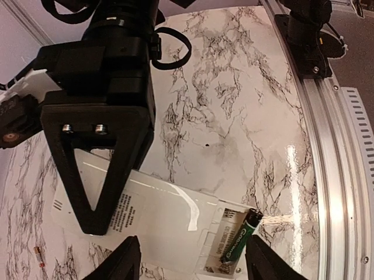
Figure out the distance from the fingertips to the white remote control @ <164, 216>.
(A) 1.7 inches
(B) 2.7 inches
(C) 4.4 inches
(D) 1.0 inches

(D)

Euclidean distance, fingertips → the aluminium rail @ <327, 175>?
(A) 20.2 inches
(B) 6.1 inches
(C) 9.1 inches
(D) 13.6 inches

(C)

